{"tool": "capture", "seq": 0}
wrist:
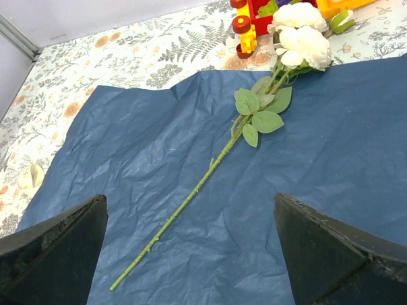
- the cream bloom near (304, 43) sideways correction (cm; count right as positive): +14.6
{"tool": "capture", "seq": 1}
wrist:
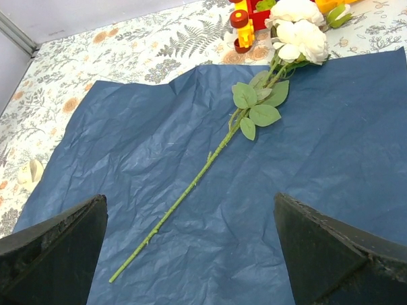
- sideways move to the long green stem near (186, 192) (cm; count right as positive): -0.6
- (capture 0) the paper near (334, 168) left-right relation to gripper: right
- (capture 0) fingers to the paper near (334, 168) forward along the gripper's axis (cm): 12.6
